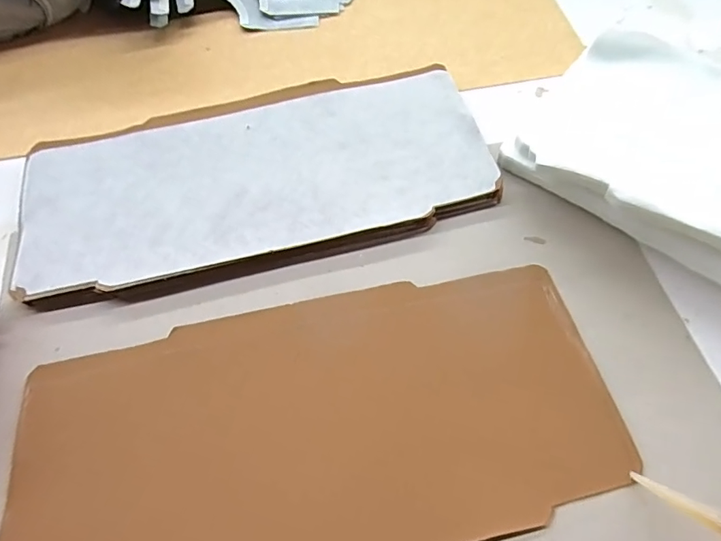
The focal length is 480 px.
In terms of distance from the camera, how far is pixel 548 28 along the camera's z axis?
56.3 cm

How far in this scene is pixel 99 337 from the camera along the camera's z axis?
0.39 meters

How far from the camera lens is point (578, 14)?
57.0cm

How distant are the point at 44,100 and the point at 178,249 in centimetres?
28.3

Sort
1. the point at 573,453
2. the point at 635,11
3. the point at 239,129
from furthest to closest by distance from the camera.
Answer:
the point at 635,11 → the point at 239,129 → the point at 573,453

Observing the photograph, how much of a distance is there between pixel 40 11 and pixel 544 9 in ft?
2.01

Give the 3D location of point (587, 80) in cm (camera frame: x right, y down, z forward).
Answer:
(21.3, -17.8, 44.7)

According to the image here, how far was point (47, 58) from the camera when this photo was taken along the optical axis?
1.859 ft

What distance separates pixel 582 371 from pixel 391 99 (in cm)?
30.7

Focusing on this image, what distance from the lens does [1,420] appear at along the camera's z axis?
14.02 inches

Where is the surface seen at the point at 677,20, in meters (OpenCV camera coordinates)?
(0.376, -0.297, 0.568)

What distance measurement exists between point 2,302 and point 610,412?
494 mm

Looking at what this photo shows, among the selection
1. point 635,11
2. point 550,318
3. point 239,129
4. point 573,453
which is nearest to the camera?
point 573,453

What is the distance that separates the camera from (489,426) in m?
0.34

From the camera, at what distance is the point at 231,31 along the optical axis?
1.897 feet

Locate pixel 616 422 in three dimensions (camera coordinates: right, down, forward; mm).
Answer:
(180, 106, 336)

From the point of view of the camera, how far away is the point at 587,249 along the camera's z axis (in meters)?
0.41

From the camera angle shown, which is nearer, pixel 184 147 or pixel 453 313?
pixel 453 313

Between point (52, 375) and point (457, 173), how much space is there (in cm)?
37.5

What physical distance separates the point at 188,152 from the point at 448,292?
282mm

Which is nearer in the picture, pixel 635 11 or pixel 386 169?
pixel 386 169

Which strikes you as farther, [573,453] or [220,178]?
[220,178]

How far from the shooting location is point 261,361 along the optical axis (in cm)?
36.8
